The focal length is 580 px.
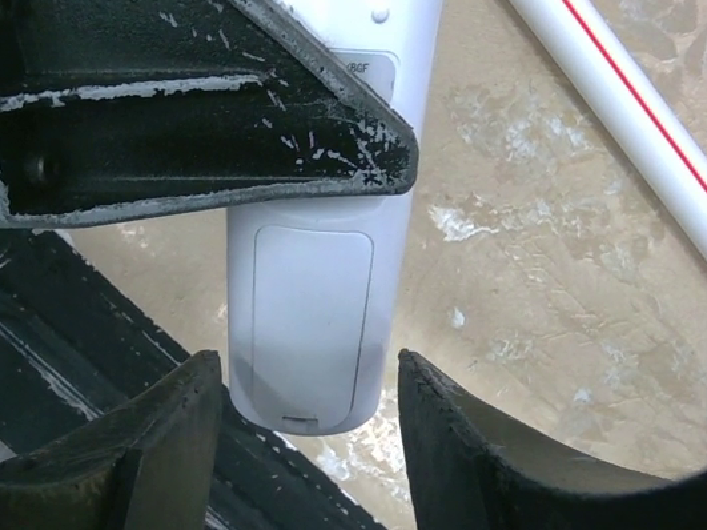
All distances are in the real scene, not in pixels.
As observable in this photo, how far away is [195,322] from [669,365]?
0.792 feet

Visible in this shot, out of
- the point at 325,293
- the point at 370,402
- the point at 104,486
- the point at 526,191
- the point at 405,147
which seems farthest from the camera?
the point at 526,191

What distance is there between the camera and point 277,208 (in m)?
0.128

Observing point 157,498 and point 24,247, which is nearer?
point 157,498

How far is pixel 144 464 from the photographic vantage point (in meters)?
0.076

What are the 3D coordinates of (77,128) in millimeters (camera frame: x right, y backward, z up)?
(-53, -108, 26)

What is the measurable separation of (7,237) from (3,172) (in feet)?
0.725

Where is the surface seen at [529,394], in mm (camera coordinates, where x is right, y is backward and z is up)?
(89, -302, -66)

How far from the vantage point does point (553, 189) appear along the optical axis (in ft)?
0.938

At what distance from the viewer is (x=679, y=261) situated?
0.293m

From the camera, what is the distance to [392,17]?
10.9 cm

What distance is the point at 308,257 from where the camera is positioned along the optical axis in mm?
134

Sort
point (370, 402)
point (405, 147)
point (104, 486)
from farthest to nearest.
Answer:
point (370, 402)
point (405, 147)
point (104, 486)

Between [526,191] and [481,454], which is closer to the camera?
[481,454]

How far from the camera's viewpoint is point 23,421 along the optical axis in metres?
0.297

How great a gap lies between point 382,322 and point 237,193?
0.055 meters

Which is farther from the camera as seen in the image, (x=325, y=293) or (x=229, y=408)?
(x=229, y=408)

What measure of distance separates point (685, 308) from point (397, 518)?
182mm

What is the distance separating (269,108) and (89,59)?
0.111 feet

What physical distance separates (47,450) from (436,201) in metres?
0.230

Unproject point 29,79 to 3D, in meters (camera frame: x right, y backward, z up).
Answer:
(-0.058, -0.100, 0.034)

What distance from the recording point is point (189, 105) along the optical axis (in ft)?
0.351

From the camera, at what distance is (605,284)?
0.294 metres
